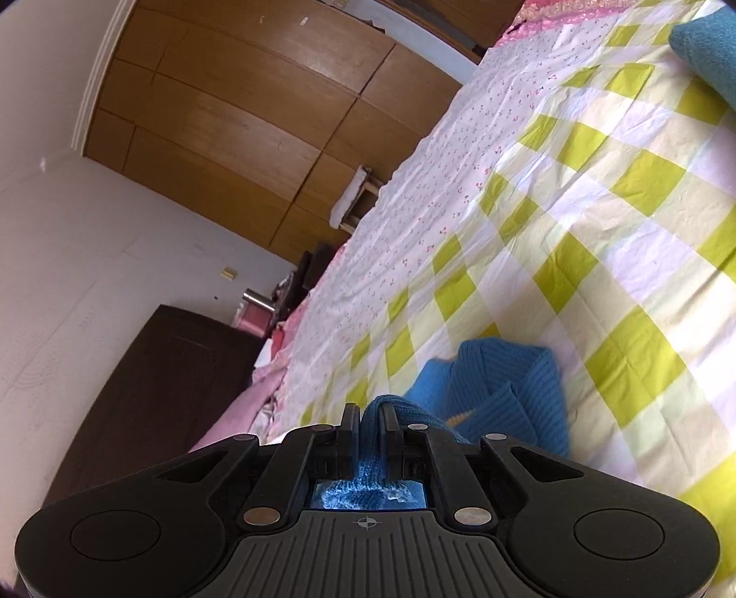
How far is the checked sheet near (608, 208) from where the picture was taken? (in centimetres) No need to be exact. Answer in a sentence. The scene depth at the checked sheet near (608, 208) is 24 cm.
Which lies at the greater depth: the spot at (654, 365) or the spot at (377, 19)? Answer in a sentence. Of the spot at (654, 365) and the spot at (377, 19), the one farther from the camera is the spot at (377, 19).
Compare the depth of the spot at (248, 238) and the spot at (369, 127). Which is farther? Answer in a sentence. Ranking the spot at (248, 238) and the spot at (369, 127) by depth, the farther comes out as the spot at (248, 238).
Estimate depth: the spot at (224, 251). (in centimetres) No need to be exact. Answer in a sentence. The z-distance from the camera to the spot at (224, 251) is 230 cm.
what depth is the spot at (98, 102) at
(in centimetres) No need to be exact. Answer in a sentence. The distance between the camera and the spot at (98, 102) comes out to 182 cm.
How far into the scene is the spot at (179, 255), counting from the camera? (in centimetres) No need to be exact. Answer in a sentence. The distance between the lens and the spot at (179, 255) is 202 cm.
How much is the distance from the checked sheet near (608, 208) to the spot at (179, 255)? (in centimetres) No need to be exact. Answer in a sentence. The direct distance between the checked sheet near (608, 208) and the spot at (179, 255) works out to 225 cm.
